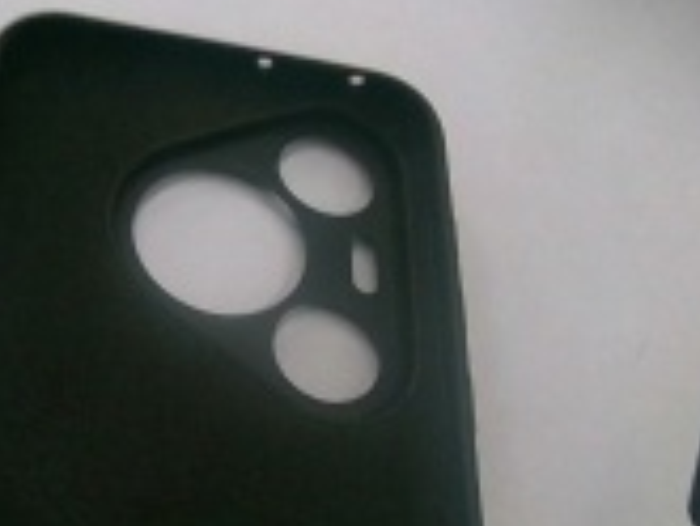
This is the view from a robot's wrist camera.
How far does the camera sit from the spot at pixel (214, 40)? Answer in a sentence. From where the picture was taken, the spot at pixel (214, 40) is about 6.6 inches away.
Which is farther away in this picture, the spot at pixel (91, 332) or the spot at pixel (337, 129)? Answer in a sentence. Of the pair the spot at pixel (91, 332) and the spot at pixel (337, 129), the one farther out is the spot at pixel (337, 129).
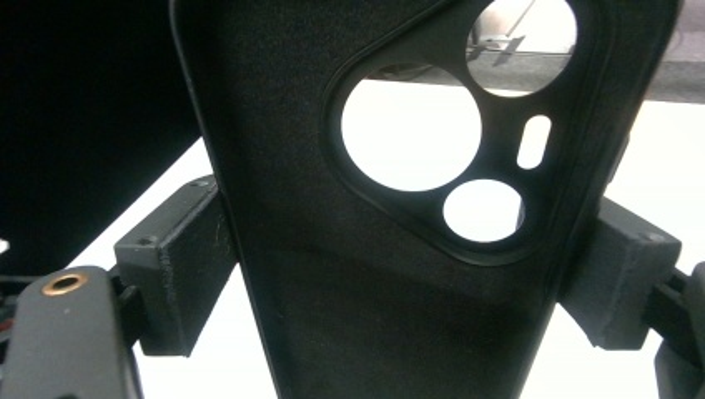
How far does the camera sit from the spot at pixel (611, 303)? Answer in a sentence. From where the picture was taken, the spot at pixel (611, 303) is about 2.7 inches away.
